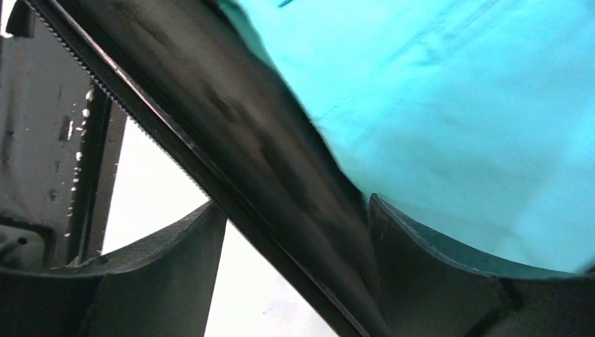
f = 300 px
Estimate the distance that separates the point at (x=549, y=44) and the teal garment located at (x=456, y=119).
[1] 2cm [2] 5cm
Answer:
2
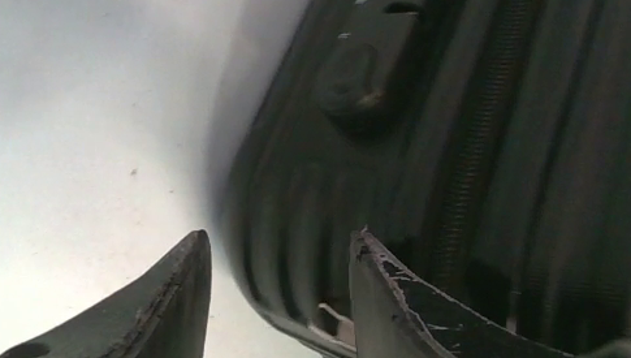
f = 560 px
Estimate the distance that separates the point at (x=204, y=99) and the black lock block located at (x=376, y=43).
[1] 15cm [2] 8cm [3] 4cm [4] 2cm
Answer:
2
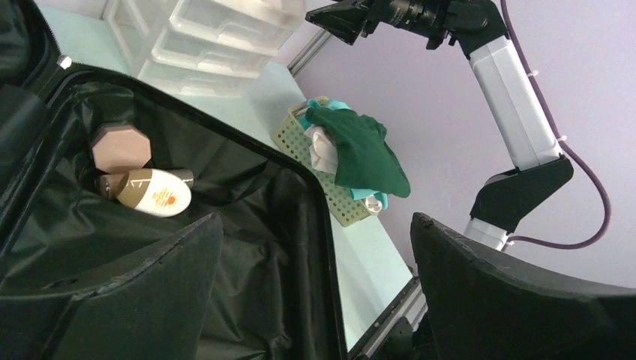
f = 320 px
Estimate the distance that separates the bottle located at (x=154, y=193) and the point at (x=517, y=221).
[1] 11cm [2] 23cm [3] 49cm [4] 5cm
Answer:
3
